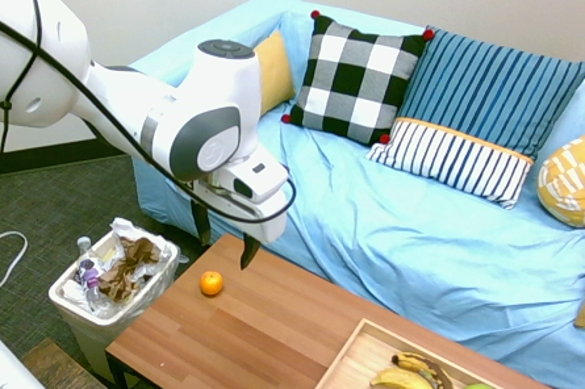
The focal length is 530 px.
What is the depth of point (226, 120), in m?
0.606
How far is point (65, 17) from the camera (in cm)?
38.7
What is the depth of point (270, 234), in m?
0.750
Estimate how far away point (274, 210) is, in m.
0.724
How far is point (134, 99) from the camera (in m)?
0.620
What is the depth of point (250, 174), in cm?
70.4
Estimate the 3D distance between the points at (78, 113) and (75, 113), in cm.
0.3
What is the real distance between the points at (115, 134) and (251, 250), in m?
0.293
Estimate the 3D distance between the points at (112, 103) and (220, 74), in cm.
12.9
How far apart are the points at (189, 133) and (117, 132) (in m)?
0.102
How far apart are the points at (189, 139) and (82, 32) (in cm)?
20.3
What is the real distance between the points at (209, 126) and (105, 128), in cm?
13.1
